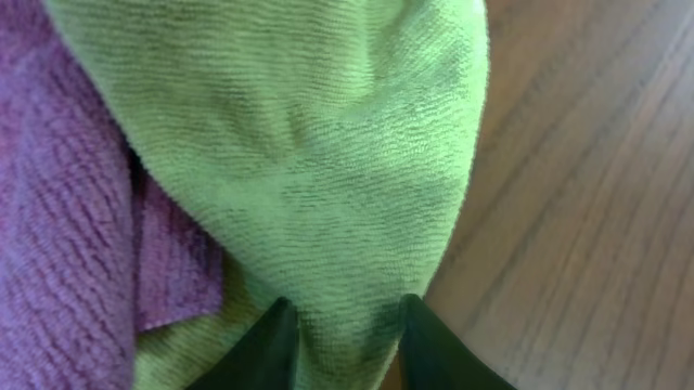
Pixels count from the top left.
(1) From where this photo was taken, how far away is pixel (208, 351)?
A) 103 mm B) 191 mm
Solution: A) 103 mm
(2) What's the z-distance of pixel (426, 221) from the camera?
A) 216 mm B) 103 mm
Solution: B) 103 mm
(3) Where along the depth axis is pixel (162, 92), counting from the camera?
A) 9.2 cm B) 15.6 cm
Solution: A) 9.2 cm
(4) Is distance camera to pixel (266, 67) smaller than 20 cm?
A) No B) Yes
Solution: B) Yes
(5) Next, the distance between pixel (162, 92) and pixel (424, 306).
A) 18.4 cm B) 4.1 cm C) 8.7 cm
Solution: C) 8.7 cm
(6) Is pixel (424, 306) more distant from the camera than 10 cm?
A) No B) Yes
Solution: A) No
